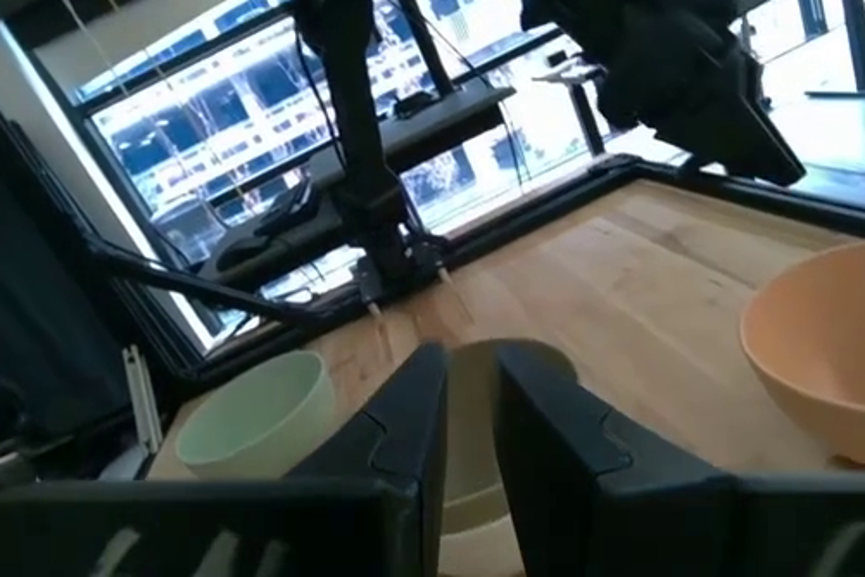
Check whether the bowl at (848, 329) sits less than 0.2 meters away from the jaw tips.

no

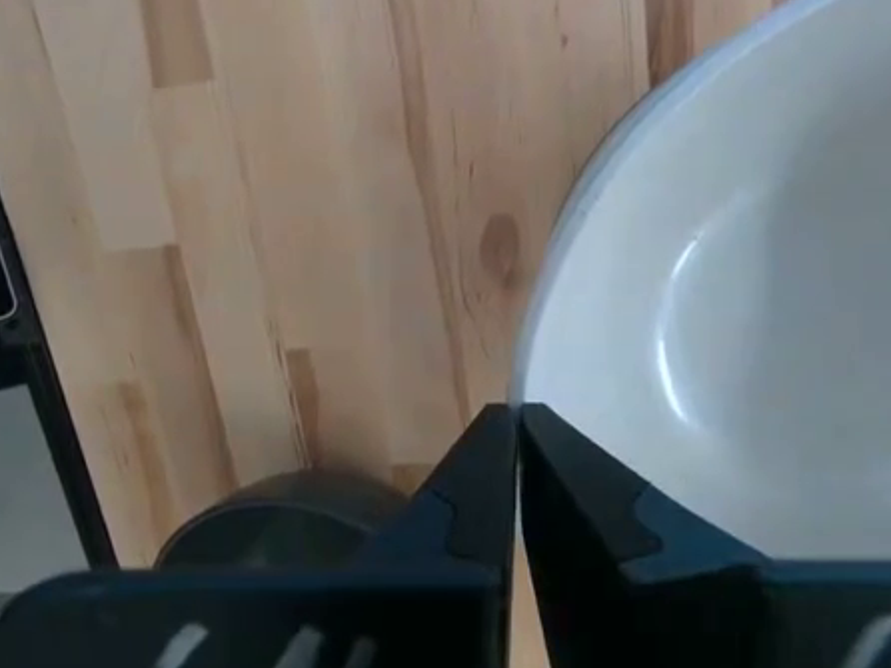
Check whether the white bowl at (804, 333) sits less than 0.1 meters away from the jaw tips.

yes

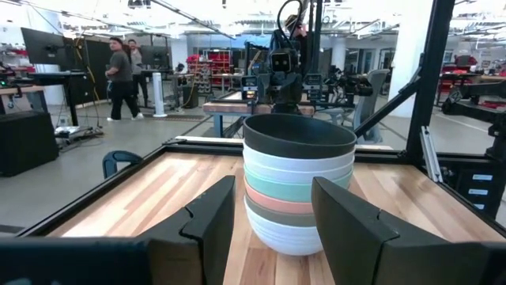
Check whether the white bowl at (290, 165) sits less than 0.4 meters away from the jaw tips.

yes

